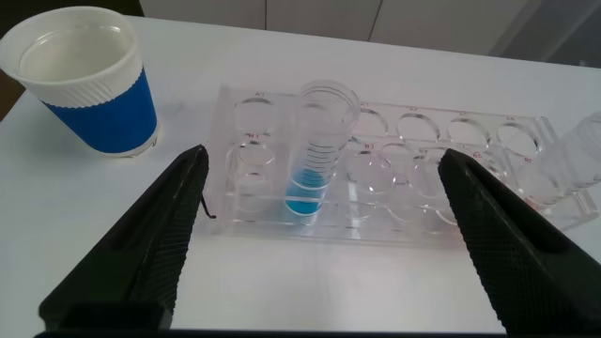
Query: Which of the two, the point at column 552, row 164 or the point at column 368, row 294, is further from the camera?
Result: the point at column 368, row 294
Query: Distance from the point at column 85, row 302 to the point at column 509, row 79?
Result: roughly 16.8 in
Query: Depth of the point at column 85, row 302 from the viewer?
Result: roughly 2.4 in
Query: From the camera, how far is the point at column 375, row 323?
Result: roughly 7.9 in
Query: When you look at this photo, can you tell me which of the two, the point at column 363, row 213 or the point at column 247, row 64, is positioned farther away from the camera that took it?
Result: the point at column 247, row 64
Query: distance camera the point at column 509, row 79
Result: roughly 13.7 in
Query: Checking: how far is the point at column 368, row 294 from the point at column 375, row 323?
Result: roughly 0.7 in
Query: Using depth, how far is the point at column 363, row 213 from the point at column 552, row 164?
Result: roughly 4.7 in
